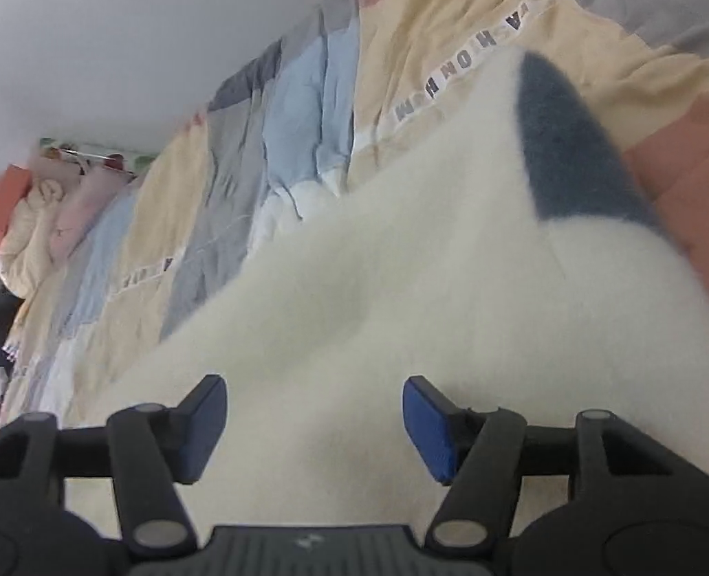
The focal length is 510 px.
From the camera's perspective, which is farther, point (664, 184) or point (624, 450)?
point (664, 184)

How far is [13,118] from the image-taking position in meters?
1.752

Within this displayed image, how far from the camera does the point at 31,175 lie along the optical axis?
6.322ft

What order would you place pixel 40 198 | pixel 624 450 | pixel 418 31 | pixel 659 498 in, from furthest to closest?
pixel 40 198, pixel 418 31, pixel 624 450, pixel 659 498

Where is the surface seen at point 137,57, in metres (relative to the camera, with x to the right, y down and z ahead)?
(-0.787, -0.851, 1.613)

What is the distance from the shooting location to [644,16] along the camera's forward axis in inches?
8.49

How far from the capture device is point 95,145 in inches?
75.89

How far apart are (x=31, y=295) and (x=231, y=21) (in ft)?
4.384

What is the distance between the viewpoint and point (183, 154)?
75.5cm

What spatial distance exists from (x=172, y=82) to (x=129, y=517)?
76.96 inches

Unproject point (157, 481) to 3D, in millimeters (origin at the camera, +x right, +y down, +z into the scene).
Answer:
(-29, 30, 69)

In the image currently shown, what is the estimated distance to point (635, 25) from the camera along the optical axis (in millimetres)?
221

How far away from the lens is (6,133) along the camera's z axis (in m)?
1.808

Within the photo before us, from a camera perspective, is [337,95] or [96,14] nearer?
[337,95]

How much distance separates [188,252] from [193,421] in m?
0.535

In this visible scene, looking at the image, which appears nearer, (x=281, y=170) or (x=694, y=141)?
(x=694, y=141)

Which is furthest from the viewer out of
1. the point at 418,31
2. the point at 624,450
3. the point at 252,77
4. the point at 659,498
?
the point at 252,77

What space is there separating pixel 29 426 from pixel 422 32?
17.51 inches

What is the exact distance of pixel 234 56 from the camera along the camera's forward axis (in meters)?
1.653

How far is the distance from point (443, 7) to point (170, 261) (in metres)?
0.455

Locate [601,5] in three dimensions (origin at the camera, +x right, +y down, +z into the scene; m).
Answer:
(0.153, -0.167, 0.246)

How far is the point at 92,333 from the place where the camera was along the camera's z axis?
27.64 inches

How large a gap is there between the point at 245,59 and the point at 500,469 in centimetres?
185.0
